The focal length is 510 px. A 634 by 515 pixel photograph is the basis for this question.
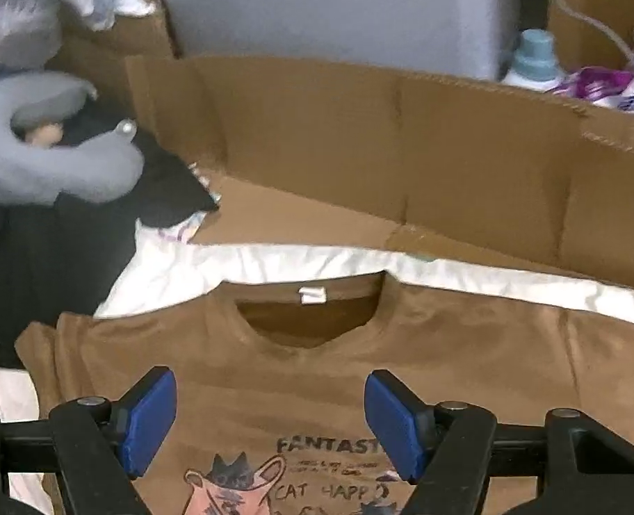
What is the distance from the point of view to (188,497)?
44.3 centimetres

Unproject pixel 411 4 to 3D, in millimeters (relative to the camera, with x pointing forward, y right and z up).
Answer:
(531, 112, 286)

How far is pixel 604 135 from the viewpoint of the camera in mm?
452

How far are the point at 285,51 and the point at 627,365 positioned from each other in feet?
1.864

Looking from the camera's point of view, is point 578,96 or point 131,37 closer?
point 578,96

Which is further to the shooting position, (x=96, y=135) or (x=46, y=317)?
(x=96, y=135)

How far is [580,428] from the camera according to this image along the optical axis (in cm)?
7.8

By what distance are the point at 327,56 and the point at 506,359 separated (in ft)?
1.399

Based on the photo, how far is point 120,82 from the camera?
732 mm

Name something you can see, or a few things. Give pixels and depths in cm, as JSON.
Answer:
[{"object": "cardboard", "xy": [425, 147], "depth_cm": 59.5}, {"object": "brown T-shirt", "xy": [494, 363], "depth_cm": 50.4}]

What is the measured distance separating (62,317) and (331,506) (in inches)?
14.81

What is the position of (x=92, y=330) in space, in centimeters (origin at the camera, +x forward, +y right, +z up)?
(57.4, -26.8, -8.8)

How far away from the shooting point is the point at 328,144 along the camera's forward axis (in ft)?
2.209

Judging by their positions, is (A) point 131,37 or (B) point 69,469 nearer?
(B) point 69,469

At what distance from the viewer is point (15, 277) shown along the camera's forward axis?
0.592m

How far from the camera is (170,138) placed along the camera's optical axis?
2.644ft

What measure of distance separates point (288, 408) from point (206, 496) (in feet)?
0.395

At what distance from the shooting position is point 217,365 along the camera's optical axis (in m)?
0.543
